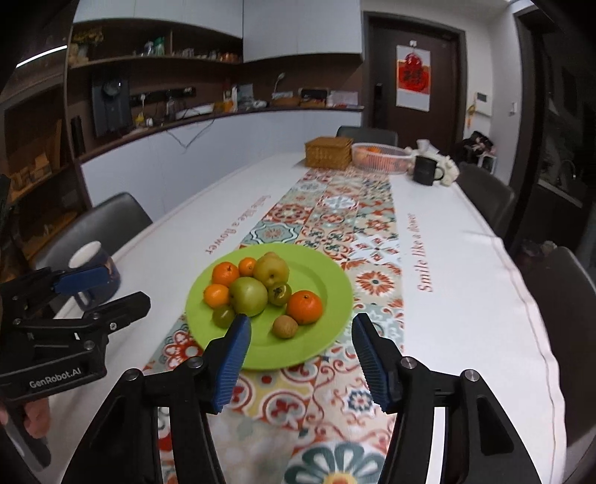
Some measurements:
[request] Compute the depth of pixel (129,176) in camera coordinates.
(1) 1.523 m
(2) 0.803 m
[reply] (2)
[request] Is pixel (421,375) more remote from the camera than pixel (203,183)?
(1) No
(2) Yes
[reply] (1)
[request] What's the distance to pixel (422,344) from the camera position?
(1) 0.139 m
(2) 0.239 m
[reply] (2)
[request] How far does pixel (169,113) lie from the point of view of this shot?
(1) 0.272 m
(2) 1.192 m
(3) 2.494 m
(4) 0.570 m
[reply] (2)
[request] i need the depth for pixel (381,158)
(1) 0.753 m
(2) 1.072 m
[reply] (1)
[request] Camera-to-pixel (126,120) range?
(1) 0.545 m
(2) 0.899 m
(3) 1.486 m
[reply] (2)
